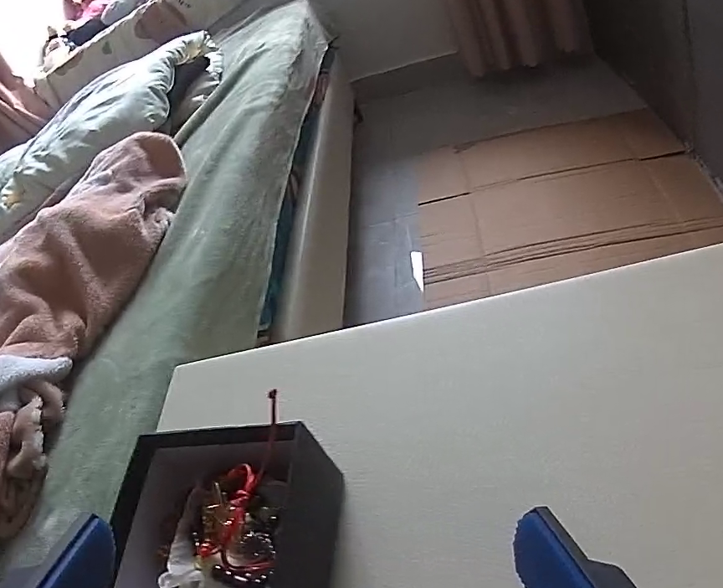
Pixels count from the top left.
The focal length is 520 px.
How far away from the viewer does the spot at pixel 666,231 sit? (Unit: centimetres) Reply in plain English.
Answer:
Its depth is about 88.2 cm.
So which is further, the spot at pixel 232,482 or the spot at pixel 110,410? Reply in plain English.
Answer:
The spot at pixel 110,410, I'd say.
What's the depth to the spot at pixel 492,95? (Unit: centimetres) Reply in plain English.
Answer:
I'd say 148.1 cm.
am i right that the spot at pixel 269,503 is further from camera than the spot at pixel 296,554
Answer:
Yes.
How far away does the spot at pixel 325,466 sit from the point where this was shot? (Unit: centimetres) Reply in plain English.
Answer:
24.8 cm from the camera.
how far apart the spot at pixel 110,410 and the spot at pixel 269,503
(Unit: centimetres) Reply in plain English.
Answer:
Estimated: 21.6 cm.
